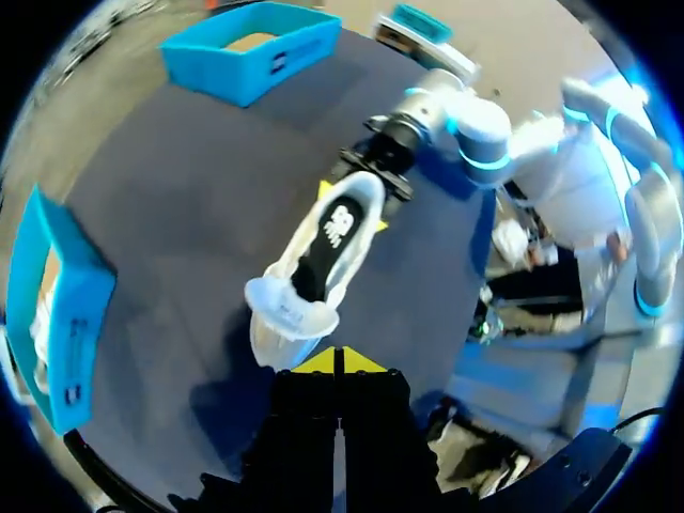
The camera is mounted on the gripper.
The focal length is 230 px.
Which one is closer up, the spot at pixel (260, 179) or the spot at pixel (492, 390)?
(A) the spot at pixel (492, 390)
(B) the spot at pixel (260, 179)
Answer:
(B)
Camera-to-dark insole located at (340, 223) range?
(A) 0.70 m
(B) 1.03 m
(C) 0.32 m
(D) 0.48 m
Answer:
(C)
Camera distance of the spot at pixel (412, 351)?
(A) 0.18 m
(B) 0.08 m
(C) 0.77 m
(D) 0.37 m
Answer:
(D)
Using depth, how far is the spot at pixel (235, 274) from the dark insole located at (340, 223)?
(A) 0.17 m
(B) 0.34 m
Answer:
(A)
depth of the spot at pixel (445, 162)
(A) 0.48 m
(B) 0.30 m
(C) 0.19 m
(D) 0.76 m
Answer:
(A)
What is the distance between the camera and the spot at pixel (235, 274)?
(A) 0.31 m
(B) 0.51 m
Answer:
(A)
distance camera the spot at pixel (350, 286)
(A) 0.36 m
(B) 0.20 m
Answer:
(A)
